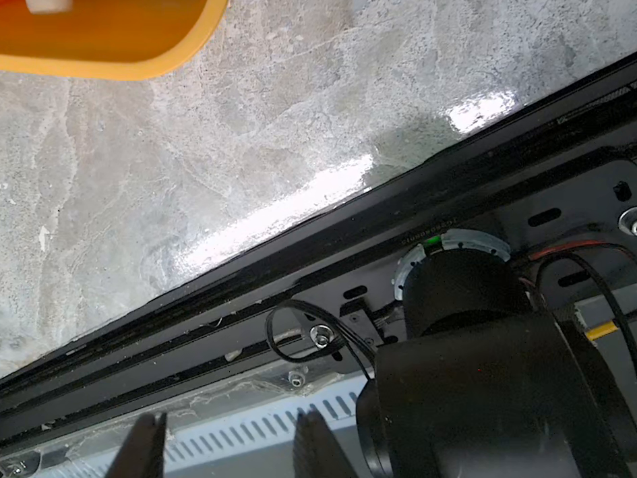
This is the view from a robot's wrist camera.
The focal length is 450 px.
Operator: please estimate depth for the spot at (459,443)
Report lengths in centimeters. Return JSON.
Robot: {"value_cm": 17}
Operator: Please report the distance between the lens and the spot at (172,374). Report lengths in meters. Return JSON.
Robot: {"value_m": 0.38}
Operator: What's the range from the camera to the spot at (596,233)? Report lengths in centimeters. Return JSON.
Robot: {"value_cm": 27}
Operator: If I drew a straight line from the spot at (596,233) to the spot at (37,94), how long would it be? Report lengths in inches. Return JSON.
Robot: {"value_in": 13}
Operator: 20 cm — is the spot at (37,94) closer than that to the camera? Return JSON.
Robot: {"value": false}
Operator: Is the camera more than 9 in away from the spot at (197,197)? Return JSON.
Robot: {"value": true}
